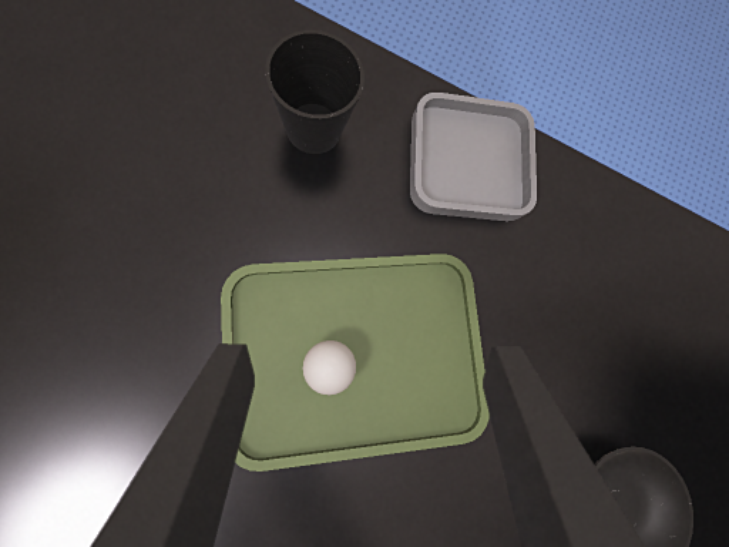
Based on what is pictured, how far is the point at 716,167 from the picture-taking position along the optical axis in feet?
5.006

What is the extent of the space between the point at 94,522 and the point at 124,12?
43.9 cm

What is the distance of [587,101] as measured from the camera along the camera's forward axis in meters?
1.490

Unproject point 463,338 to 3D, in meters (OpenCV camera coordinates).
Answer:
(0.090, 0.059, 0.359)

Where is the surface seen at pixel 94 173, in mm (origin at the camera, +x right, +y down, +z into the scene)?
(-233, -87, 340)

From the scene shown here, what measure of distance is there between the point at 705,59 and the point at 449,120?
6.339 ft

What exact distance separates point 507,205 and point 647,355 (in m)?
0.201

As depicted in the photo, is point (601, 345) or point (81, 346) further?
point (601, 345)

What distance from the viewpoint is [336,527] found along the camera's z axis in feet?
1.048

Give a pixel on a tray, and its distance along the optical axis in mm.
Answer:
(390, 342), 349 mm

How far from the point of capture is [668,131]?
1521 millimetres

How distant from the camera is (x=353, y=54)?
1.009ft

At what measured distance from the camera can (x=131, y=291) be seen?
32.8 centimetres

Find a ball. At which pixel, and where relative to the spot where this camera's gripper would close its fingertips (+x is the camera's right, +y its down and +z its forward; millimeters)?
(329, 368), offset (-27, 47, 190)

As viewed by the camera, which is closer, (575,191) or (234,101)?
(234,101)

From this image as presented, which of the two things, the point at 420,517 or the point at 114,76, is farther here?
the point at 114,76

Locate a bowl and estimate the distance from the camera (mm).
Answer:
(649, 496), 356 mm

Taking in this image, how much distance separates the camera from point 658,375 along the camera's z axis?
0.385 metres

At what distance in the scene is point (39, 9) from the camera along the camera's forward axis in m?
0.358

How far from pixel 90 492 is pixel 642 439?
0.477 meters
